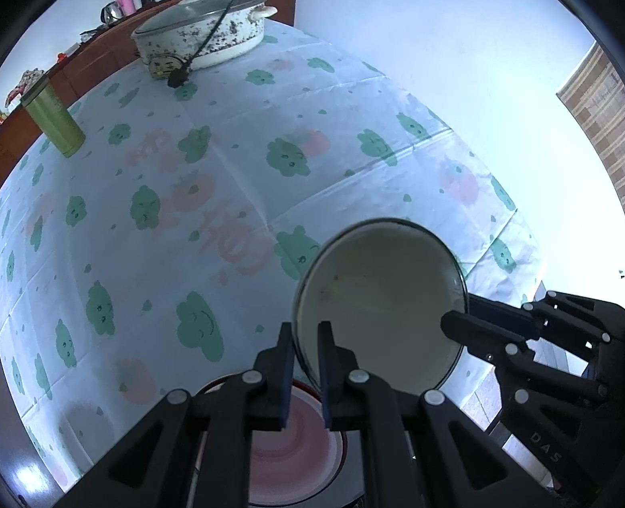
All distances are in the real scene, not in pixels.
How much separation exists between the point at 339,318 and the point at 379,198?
6.88 inches

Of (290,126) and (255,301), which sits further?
(290,126)

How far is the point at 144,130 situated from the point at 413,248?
395 millimetres

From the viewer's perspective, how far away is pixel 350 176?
0.28m

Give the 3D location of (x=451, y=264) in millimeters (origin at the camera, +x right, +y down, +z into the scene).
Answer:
(82, 5, 129)

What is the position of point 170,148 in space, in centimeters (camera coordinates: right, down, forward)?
(-19.0, -14.6, 26.9)

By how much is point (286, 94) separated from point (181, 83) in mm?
191

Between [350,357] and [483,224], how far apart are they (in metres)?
0.32

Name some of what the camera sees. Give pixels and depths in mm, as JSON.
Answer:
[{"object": "white enamel bowl", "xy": [378, 303], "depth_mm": 157}, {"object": "table", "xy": [152, 243], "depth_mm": 229}, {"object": "pink plate", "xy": [288, 446], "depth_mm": 169}]

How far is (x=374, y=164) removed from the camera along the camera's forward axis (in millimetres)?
292

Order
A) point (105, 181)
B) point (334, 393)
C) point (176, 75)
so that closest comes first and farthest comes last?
point (334, 393)
point (105, 181)
point (176, 75)

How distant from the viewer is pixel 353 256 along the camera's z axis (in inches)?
5.92

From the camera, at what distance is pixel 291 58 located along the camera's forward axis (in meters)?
0.36

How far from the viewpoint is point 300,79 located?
1.110 feet

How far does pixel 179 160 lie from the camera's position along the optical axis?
0.26 m

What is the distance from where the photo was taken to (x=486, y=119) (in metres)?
0.40

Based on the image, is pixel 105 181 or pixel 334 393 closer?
pixel 334 393

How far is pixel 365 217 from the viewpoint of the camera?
266mm
